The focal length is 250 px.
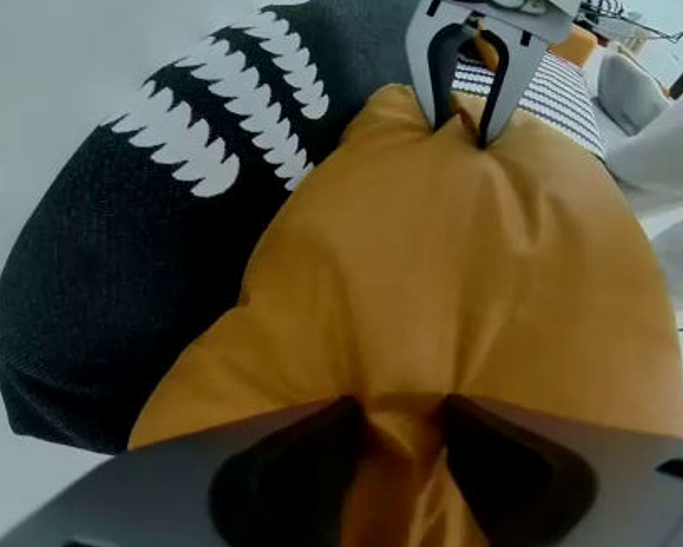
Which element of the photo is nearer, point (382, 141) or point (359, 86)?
point (382, 141)

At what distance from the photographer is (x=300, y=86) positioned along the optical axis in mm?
222

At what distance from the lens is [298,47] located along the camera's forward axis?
0.204m

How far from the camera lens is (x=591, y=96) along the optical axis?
1025mm

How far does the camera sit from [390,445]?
0.302 ft

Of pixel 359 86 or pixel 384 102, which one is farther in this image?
pixel 359 86

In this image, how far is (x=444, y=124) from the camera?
0.188 m

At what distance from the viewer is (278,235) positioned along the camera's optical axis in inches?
5.93

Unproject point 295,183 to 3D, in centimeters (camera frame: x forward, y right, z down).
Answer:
(26.0, -5.0, -9.4)

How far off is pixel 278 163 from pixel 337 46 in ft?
0.528

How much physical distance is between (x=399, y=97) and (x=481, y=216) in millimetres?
163

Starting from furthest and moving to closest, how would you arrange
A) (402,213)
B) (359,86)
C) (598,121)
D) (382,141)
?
(598,121)
(359,86)
(382,141)
(402,213)

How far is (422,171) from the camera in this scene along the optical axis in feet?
0.529

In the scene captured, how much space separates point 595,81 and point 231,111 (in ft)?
8.581

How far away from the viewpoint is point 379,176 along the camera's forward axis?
16.2 centimetres

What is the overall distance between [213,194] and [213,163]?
0.025 meters

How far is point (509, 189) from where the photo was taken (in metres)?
0.149

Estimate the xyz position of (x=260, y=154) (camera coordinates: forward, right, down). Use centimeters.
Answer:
(21.7, -7.6, -10.6)

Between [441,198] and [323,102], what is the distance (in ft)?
0.642

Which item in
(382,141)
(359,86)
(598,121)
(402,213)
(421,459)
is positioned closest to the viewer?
(421,459)

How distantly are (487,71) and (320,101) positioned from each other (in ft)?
2.239

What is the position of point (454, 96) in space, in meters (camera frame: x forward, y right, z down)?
(0.195, 0.101, -0.173)

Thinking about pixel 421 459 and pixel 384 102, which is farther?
pixel 384 102
